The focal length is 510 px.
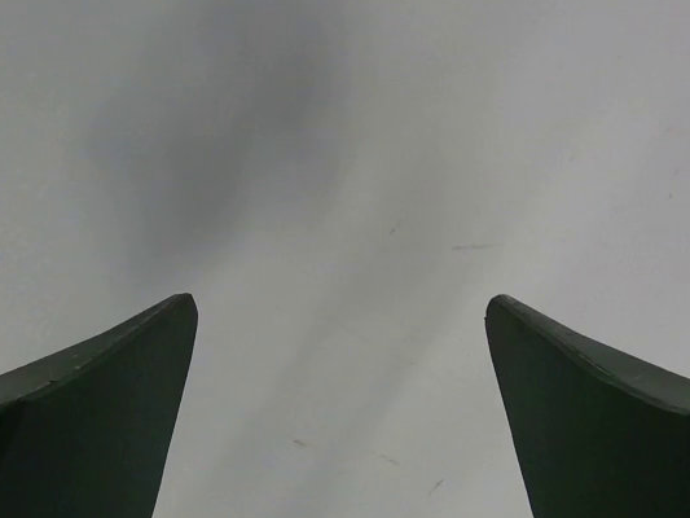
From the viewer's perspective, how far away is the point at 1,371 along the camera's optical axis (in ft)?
0.708

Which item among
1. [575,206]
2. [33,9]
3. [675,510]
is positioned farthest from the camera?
[575,206]

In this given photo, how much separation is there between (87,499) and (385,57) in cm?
20.6

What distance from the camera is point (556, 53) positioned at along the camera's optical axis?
0.260m

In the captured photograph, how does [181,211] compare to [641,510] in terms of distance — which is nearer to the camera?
[641,510]

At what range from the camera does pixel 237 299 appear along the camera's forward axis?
0.243 m

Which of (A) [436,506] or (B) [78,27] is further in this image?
(A) [436,506]

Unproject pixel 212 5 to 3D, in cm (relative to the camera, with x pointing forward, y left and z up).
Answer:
(20.1, 5.4, 10.3)

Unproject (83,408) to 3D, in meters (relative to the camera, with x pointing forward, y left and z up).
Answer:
(0.087, 0.045, -0.026)

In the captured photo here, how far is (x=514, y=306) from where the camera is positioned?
0.426 feet

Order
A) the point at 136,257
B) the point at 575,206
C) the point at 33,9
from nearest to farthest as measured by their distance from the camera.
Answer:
the point at 33,9 → the point at 136,257 → the point at 575,206

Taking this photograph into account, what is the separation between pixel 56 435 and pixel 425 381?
0.240 meters

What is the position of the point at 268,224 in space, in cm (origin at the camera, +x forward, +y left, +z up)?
(23.7, 3.6, 1.6)

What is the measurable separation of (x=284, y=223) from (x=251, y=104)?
56 mm

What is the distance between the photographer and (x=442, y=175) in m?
0.259

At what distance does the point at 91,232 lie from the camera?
0.212m

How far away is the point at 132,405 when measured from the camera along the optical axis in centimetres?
10.6

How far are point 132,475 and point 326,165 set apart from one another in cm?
16.2

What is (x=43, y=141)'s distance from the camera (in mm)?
196

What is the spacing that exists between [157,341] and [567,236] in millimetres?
254

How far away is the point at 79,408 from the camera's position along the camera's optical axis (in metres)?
0.086

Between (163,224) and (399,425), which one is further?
(399,425)

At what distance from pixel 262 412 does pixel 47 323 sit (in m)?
0.112
